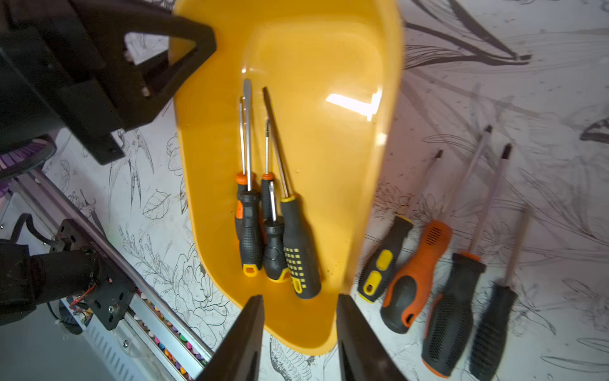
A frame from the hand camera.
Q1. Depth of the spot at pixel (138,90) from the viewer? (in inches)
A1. Around 5.0 in.

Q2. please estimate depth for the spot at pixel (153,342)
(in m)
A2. About 0.301 m.

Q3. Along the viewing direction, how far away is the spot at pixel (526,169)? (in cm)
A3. 19.4 cm or so.

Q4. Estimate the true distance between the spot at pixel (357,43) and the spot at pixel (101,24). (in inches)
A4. Around 5.8 in.

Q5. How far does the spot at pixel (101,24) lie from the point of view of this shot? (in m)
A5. Its depth is about 0.104 m.

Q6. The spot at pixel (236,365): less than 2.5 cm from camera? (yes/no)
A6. no

